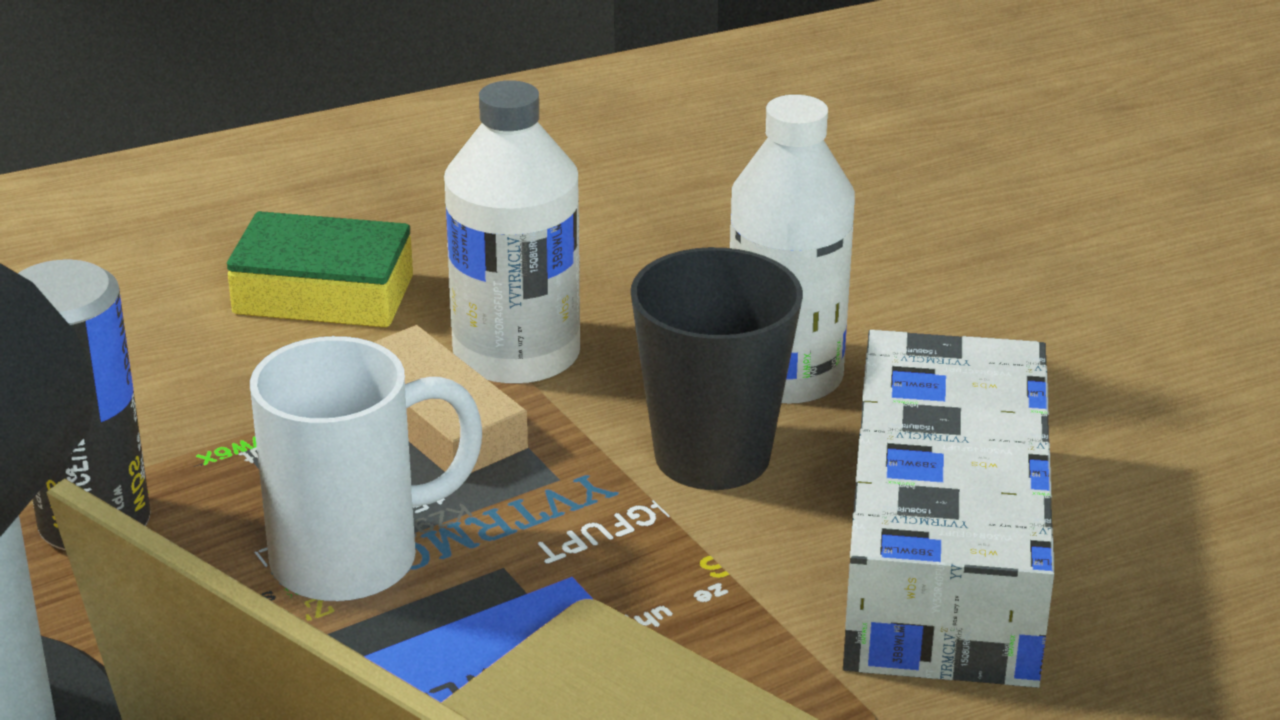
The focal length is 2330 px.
How far from the camera would you say the sponge at pixel (320, 269) is?
Options: 124.7cm | 180.2cm
Answer: 124.7cm
How far from the camera would you say the bottle at pixel (802, 234) is?
Options: 58.4cm | 114.8cm
Answer: 114.8cm
How far from the camera would you say the box at pixel (951, 511) is?
Options: 50.0cm | 102.1cm | 24.5cm
Answer: 102.1cm
How far from the camera would you say the mug at pixel (345, 464) is?
Options: 71.9cm | 102.6cm
Answer: 102.6cm
How far from the camera would you say pixel (325, 262) is?
Options: 28.3cm | 59.6cm | 13.4cm | 125.3cm
Answer: 125.3cm
How far from the camera would you say pixel (377, 379) is?
Options: 107.0cm | 240.0cm | 160.3cm
Answer: 107.0cm
